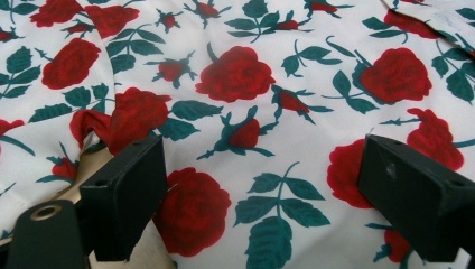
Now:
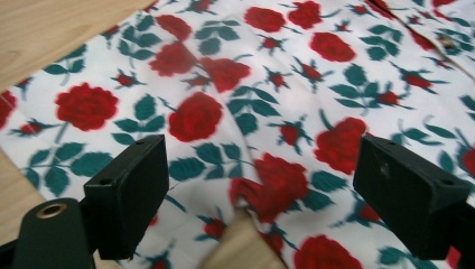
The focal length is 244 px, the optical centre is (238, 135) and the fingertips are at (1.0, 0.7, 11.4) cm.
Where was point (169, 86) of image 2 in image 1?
[49, 37]
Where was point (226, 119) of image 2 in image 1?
[101, 61]
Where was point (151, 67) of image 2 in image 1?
[32, 20]
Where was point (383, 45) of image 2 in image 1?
out of view
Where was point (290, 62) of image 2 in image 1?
[184, 1]
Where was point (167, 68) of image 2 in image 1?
[48, 19]
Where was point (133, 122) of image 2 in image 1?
[5, 76]
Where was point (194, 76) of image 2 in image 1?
[75, 24]
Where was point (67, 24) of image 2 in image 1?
out of view
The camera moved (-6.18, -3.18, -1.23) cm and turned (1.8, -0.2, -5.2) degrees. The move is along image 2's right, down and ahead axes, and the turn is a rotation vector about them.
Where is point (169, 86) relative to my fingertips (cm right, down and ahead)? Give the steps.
Same point in image 1: (49, 37)
Lens distortion: small
Corrected for the turn = (49, 37) rotated by (-1.8, 0.2, 5.2) degrees = (62, 30)
Disparity in x = 62 − 169 = -107 px
Pixels from centre = 62 − 238 = -176 px
Depth = (focal length × move right − pixels from centre × move ahead) / disparity = (244 × (-6.18) − (-176) × (-1.23)) / (-107) = (-1507.92 − 216.48) / (-107) = -1724.4 / (-107) = 16.1 cm
Right of the camera = (x − centre x) × depth / focal length = (169 − 238) × 16.1 / 244 = -4.6 cm
Down from the camera = (y − centre y) × depth / focal length = (86 − 135) × 16.1 / 244 = -3.2 cm
Offset = (right, down, depth) − fingertips = (-4.6, -3.2, 16.1) − (1.0, 0.7, 11.4) = (-5.6, -3.9, 4.7) cm
Between the fingers? no
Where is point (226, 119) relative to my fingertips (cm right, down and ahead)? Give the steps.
Same point in image 1: (101, 61)
Lens distortion: small
Corrected for the turn = (101, 61) rotated by (-1.8, 0.2, 5.2) degrees = (110, 58)
Disparity in x = 110 − 226 = -116 px
Pixels from centre = 110 − 238 = -128 px
Depth = (focal length × move right − pixels from centre × move ahead) / disparity = (244 × (-6.18) − (-128) × (-1.23)) / (-116) = (-1507.92 − 157.44) / (-116) = -1665.36 / (-116) = 14.4 cm
Right of the camera = (x − centre x) × depth / focal length = (226 − 238) × 14.4 / 244 = -0.7 cm
Down from the camera = (y − centre y) × depth / focal length = (119 − 135) × 14.4 / 244 = -0.9 cm
Offset = (right, down, depth) − fingertips = (-0.7, -0.9, 14.4) − (1.0, 0.7, 11.4) = (-1.7, -1.6, 3.0) cm
Between the fingers? no
